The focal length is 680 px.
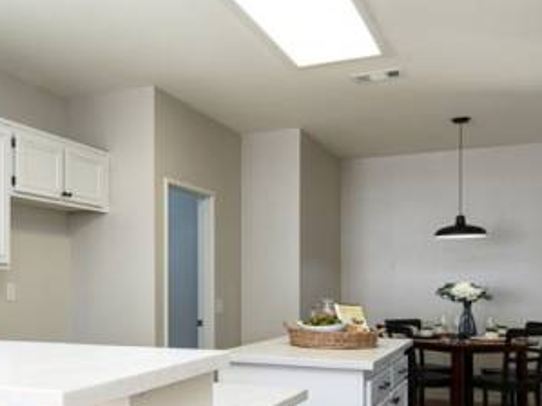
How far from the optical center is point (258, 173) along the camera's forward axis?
256 inches

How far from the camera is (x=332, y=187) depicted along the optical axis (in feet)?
25.5

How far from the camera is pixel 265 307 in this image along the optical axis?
629 cm

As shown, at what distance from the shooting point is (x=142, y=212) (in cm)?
469

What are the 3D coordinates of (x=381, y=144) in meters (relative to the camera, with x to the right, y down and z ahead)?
(1.05, -0.56, 7.42)

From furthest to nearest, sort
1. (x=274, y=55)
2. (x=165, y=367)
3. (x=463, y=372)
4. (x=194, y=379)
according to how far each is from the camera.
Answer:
(x=463, y=372), (x=274, y=55), (x=194, y=379), (x=165, y=367)

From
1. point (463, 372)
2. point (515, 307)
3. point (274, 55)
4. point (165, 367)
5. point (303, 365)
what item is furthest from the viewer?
point (515, 307)

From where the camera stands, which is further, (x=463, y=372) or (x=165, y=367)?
(x=463, y=372)

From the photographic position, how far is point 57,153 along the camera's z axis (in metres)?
4.13

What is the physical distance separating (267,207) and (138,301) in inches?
83.4

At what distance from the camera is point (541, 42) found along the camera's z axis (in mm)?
4534

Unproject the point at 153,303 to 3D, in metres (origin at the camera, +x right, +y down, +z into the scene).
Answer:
(-0.81, 0.69, 4.59)

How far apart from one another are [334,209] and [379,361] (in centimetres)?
459

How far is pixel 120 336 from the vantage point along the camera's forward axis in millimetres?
4616

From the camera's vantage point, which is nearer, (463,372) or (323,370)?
(323,370)

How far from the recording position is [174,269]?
17.4 ft

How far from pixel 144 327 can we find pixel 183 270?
97 cm

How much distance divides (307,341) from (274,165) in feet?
10.5

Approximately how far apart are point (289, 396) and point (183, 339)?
11.4 feet

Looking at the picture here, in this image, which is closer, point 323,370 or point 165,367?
point 165,367

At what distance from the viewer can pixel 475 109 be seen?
614 cm

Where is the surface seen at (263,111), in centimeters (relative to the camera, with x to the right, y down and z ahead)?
(-10, -72, 574)

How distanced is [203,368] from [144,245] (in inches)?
138
